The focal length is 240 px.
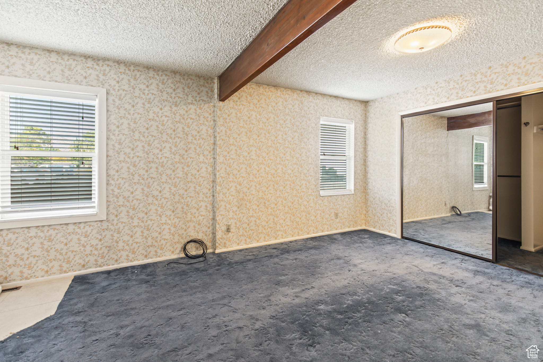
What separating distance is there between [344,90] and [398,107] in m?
0.99

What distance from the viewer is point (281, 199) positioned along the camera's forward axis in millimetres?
3971

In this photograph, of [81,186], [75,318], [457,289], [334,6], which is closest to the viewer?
[334,6]

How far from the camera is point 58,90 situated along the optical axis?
2.66 meters

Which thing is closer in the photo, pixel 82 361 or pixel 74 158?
pixel 82 361

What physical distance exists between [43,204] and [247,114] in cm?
265

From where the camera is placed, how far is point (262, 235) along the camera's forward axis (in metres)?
3.84

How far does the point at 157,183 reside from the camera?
3133 millimetres

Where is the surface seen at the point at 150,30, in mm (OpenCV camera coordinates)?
(-1101, -1371, 2230)

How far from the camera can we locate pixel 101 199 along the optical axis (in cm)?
284

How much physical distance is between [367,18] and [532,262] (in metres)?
3.49

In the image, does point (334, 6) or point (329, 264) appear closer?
point (334, 6)

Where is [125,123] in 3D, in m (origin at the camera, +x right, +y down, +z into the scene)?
(-1.77, -0.69, 2.95)

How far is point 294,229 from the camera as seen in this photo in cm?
412

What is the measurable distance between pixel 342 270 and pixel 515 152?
2.82 m

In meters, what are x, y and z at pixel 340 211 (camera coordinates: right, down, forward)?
(1.29, 0.57, 4.57)

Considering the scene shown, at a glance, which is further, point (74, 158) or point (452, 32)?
point (74, 158)

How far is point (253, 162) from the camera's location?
372 centimetres

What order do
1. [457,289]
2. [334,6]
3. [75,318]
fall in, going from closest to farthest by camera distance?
1. [334,6]
2. [75,318]
3. [457,289]

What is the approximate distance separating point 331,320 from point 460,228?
277 centimetres

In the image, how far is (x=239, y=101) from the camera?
141 inches

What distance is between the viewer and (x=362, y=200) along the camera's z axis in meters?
4.81

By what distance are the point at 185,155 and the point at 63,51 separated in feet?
5.43
